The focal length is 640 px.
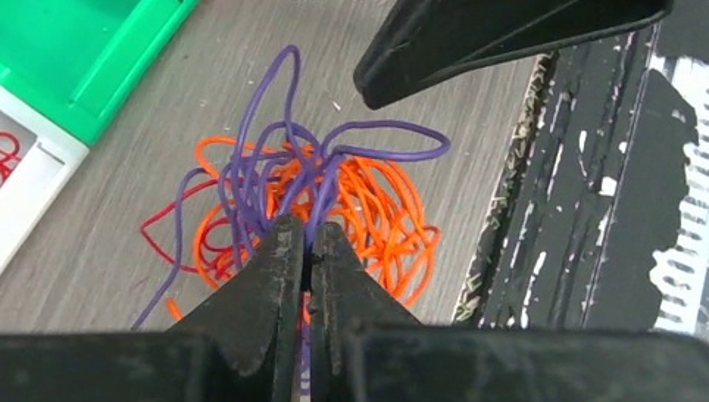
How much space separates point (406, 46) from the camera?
0.495 ft

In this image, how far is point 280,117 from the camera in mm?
407

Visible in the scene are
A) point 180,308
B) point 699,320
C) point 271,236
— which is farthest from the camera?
point 699,320

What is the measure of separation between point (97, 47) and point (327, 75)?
15.2cm

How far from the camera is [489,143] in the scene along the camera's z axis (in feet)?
1.38

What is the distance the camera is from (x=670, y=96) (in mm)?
433

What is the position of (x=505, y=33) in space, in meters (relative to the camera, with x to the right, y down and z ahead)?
(0.039, -0.044, 0.164)

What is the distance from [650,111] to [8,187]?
40.2 cm

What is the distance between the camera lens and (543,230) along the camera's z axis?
1.353 feet

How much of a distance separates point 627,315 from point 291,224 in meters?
0.33

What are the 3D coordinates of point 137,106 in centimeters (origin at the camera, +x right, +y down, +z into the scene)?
(-14.0, -6.1, 39.9)

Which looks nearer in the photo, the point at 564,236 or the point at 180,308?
the point at 180,308

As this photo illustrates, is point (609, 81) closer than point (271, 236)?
No

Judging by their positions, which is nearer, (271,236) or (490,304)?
(271,236)

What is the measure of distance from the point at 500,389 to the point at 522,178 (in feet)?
1.30

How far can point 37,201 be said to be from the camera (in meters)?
0.35

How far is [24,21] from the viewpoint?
15.63 inches

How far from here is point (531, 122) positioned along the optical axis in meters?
0.42

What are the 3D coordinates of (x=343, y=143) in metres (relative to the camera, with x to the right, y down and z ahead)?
(-0.008, -0.037, 0.408)

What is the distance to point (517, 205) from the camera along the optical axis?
0.41m

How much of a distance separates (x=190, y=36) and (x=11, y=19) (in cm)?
11.9

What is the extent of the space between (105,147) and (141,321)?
111 mm

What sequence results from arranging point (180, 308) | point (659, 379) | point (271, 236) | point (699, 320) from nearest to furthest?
point (659, 379), point (271, 236), point (180, 308), point (699, 320)
